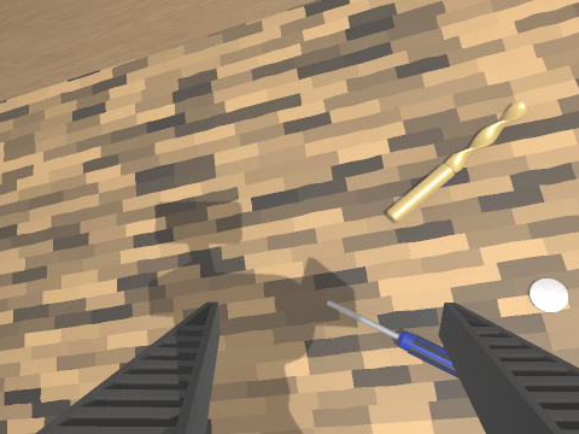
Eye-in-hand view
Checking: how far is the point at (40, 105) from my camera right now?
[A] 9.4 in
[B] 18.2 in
[B]

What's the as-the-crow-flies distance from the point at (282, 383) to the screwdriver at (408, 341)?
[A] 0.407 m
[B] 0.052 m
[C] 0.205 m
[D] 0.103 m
[D]

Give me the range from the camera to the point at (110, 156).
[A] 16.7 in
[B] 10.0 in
[A]

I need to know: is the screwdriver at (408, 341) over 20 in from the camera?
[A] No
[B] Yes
[A]

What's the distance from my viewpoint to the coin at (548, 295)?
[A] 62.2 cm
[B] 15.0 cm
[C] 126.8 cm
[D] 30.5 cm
[D]

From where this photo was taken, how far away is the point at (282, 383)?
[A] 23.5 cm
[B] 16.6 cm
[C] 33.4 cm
[C]

